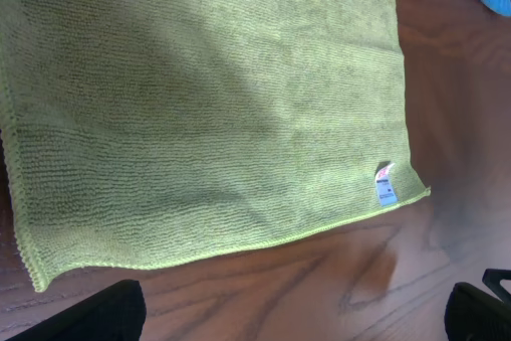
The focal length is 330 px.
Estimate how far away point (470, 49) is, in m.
0.441
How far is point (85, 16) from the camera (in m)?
0.146
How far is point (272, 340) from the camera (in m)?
0.212
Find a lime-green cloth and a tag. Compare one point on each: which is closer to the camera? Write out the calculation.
Lime-green cloth: at (203, 115), depth ≈ 17.9 cm
Tag: at (388, 199), depth ≈ 28.7 cm
Depths: 17.9 < 28.7
Answer: lime-green cloth
